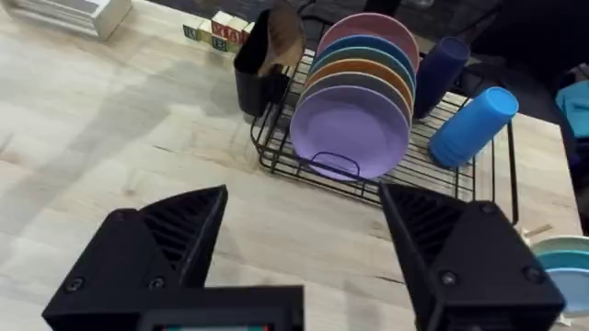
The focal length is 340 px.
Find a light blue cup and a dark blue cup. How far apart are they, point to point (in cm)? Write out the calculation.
Light blue cup: pixel (470, 124), depth ≈ 51.5 cm
Dark blue cup: pixel (447, 63), depth ≈ 52.5 cm
Gap in the image plane ≈ 10.1 cm
Depth gap = 52.5 − 51.5 = 1.0 cm
Straight-line distance = √(gap in the image plane² + depth gap²) = √(10.1² + 1.0²) = 10.1 cm
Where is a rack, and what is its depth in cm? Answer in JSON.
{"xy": [275, 158], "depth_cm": 54.2}
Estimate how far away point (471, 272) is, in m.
0.126
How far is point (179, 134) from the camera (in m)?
0.554
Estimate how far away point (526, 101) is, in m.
1.355
